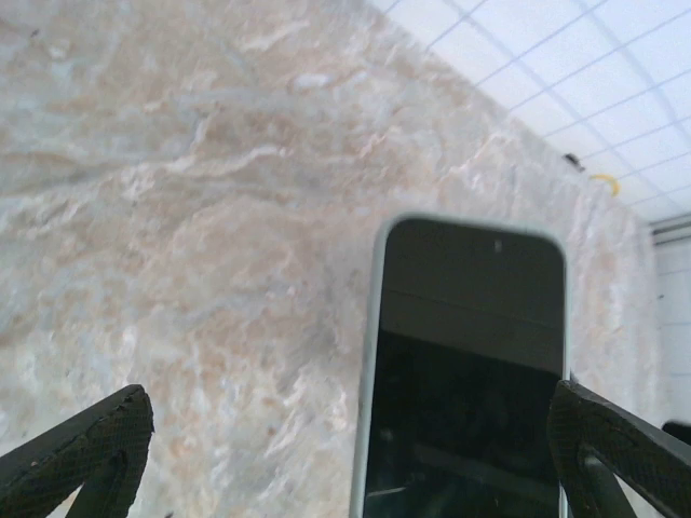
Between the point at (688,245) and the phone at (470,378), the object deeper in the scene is the point at (688,245).
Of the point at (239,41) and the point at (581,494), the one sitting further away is the point at (239,41).
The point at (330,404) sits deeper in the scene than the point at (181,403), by 5.1 centimetres.
